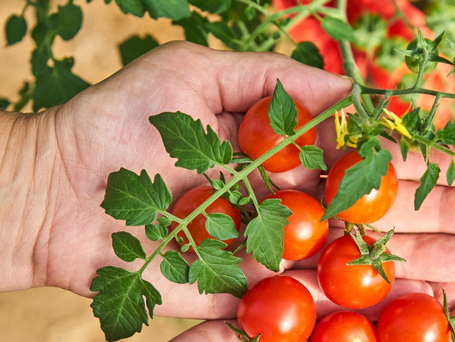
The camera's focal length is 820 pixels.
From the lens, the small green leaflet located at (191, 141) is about 293 mm away.
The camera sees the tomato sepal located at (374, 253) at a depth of 327 mm.
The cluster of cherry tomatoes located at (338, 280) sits 334 mm from the camera.
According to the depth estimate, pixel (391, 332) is 343 mm from the camera.
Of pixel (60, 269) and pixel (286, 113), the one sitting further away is pixel (60, 269).
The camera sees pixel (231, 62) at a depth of 344 mm.
